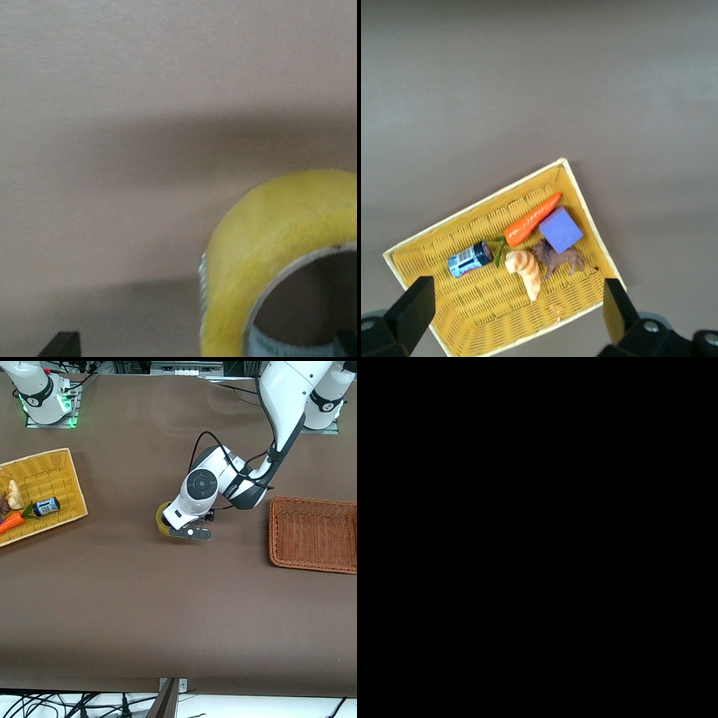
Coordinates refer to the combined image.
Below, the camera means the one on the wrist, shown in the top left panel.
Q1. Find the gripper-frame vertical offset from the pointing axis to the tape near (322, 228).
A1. 0.049 m up

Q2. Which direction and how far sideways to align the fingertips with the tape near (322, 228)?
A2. 0.038 m right

